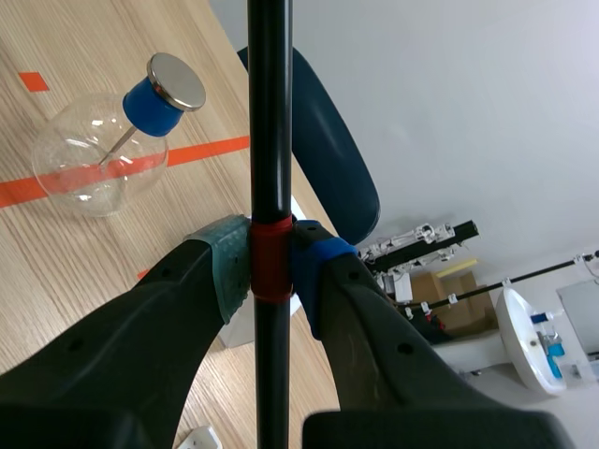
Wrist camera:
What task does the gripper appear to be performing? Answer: Holding a black rod with a red band
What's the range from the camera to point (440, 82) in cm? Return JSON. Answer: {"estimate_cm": 130.7}
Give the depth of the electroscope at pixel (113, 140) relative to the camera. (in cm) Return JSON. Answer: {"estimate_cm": 27.6}
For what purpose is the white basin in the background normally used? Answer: It is normally used for washing hands or rinsing items.
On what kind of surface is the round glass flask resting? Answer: A light wood-grain tabletop
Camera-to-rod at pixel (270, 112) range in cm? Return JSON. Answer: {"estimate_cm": 10.6}
